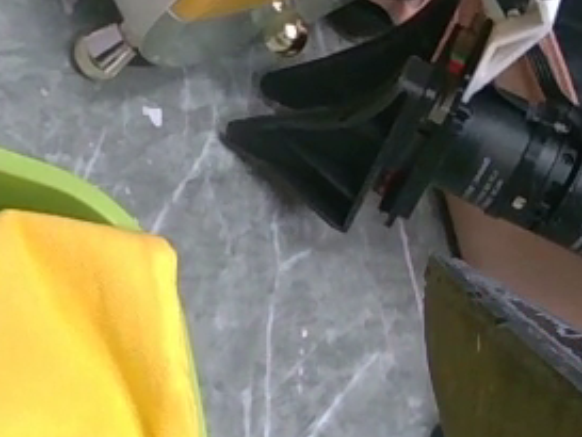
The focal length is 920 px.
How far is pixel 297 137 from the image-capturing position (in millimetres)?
463

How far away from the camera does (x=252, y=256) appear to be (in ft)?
1.564

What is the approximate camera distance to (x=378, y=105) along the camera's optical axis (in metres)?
0.409

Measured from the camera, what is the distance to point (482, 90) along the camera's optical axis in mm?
437

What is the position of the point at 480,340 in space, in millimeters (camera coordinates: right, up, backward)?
(24, -16, -124)

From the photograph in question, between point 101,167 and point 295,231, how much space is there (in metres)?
0.124

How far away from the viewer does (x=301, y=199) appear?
0.517 meters

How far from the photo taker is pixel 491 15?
0.403 metres

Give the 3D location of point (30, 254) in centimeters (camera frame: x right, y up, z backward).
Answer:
(-8.5, -1.2, -29.5)

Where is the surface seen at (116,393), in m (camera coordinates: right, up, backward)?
(-0.057, -0.056, -0.295)

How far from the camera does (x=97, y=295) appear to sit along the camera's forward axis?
0.297m

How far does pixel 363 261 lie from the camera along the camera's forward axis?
1.763 feet

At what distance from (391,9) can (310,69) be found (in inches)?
3.47

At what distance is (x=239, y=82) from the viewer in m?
0.513
